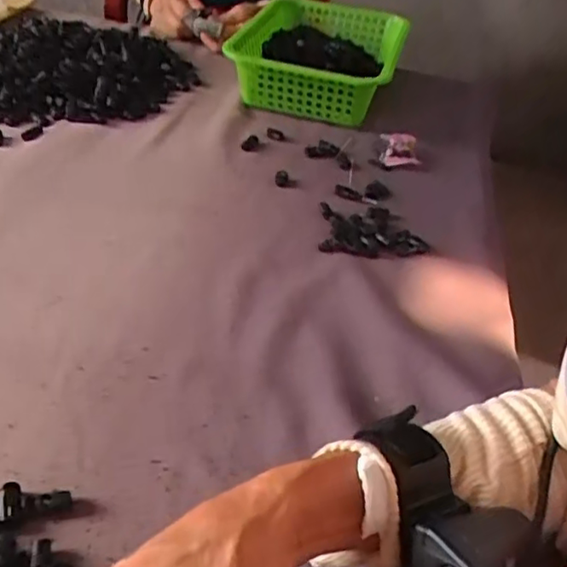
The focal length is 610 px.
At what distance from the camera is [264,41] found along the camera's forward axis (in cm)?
92.5

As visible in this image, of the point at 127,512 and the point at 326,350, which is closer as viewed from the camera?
the point at 127,512

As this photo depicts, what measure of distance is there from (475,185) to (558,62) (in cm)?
98.7

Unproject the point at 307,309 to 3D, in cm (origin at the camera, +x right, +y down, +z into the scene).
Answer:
(2.1, 2.3, 52.8)

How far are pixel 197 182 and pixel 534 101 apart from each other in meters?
1.067

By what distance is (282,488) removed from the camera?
0.822 ft

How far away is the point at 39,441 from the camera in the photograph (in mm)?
413

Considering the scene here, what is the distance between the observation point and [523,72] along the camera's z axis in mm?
1442

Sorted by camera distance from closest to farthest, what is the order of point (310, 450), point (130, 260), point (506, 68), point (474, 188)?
1. point (310, 450)
2. point (130, 260)
3. point (474, 188)
4. point (506, 68)

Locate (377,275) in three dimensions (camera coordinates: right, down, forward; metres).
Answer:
(0.088, -0.007, 0.572)

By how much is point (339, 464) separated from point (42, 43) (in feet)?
2.530

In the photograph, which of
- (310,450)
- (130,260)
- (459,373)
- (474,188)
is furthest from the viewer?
(474,188)

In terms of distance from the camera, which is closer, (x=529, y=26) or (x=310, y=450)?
(x=310, y=450)

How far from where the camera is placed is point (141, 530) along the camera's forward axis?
375 millimetres

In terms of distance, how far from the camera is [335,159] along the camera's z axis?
2.456 ft

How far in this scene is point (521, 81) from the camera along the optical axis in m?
1.419

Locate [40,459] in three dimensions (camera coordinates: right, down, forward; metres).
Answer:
(-0.159, 0.115, 0.402)

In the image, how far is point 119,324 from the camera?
50.7 centimetres

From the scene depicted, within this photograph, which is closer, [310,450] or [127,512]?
[127,512]

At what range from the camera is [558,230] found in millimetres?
1598

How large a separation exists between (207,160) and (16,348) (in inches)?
13.04

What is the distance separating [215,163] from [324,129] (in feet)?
0.543

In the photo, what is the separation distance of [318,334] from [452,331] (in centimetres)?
12.7
